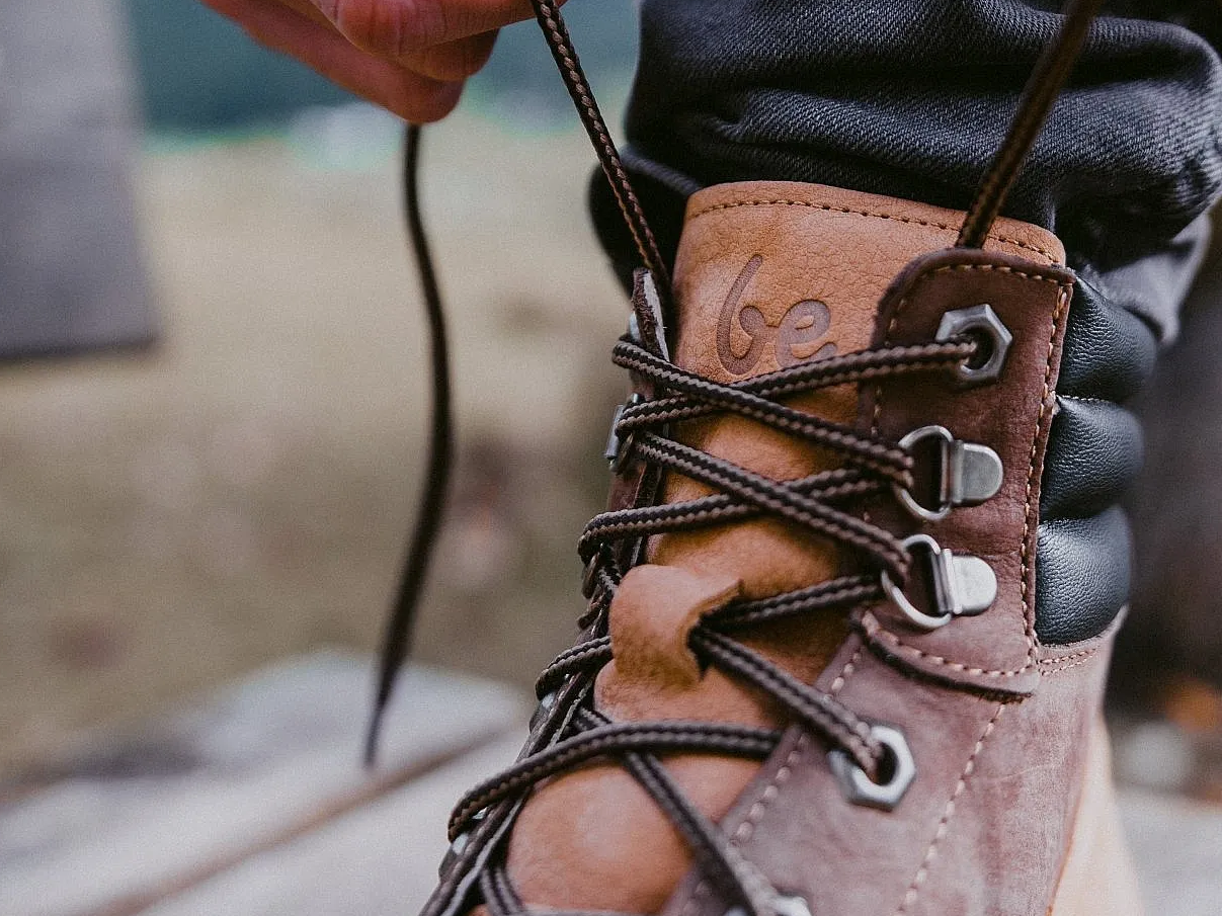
Prompt: Teleop here, how wide is the embossed 'be' logo so I can set the jaws, in m?
Response: 0.025

Prompt: What is the distance between the camera and the embossed 'be' logo, in m?
Response: 0.300

